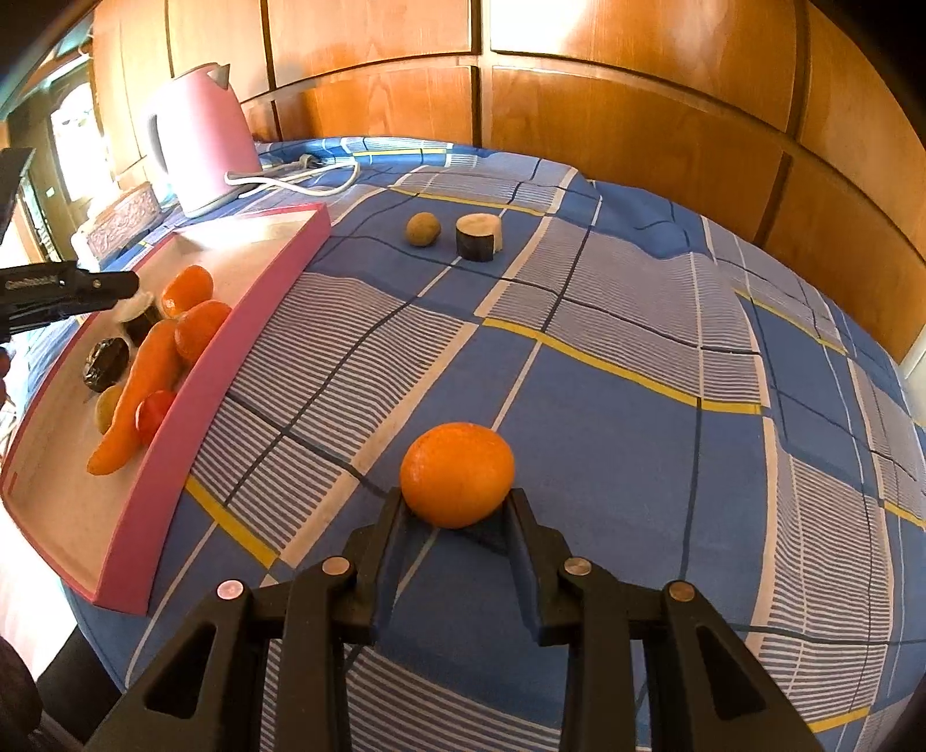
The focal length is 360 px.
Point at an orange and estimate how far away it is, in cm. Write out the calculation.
Pixel: (458, 468)
Edges: (427, 521), (484, 427)
Size in the image = √((484 - 427)² + (521 - 427)²) = 110 px
Real size ≈ 3.5 cm
Depth = focal length × real size / size in the image = 360 × 3.5 / 110 = 11.5 cm
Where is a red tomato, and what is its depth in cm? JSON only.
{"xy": [149, 416], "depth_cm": 11.8}
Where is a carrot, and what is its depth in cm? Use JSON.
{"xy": [155, 369], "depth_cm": 13.8}
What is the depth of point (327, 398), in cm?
15.5
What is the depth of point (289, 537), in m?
0.114
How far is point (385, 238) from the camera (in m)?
0.251
